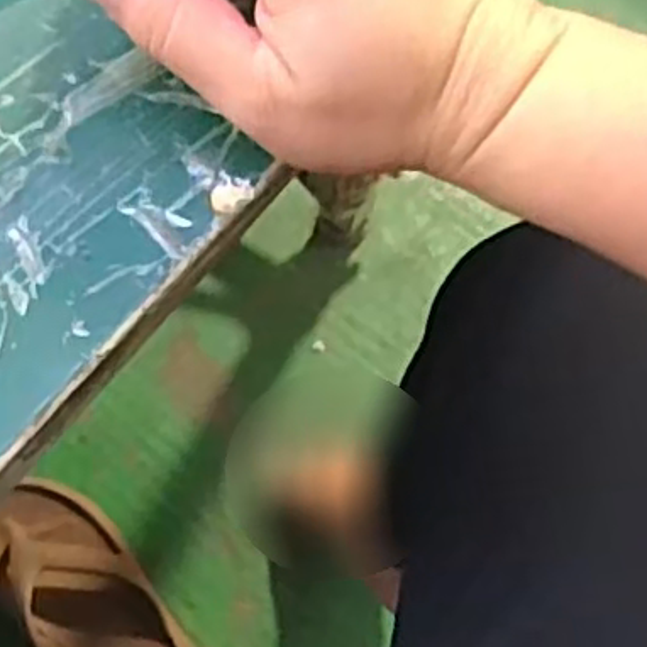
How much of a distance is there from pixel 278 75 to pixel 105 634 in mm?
720

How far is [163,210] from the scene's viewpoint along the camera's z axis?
0.844 ft

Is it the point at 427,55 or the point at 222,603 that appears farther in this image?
the point at 222,603

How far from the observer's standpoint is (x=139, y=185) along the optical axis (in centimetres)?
25.9

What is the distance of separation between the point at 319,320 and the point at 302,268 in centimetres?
6.1

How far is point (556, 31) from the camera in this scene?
0.823 feet

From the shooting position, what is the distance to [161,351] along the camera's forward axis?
1.013 metres

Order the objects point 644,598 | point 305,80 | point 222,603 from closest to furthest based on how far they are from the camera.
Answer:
point 305,80
point 644,598
point 222,603

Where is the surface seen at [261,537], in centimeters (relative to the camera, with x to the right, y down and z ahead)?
(-5.9, 19.8, 96.7)

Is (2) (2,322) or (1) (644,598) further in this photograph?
(1) (644,598)

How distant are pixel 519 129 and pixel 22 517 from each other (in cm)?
74.7

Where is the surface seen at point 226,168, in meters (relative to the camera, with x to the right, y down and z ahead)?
(-0.025, -0.040, 0.263)

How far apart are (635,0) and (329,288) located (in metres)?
0.515

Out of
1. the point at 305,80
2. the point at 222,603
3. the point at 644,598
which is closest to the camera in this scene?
the point at 305,80

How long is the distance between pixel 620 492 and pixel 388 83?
0.272 meters

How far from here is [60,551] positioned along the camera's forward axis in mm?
862

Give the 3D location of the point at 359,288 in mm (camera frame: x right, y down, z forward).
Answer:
(35, -36, 1057)

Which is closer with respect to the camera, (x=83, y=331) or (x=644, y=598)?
(x=83, y=331)

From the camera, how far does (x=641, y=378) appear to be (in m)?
0.459

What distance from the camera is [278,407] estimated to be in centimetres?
101.1

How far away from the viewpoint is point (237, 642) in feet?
3.039

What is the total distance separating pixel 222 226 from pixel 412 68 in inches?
2.36

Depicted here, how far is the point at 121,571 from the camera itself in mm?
874
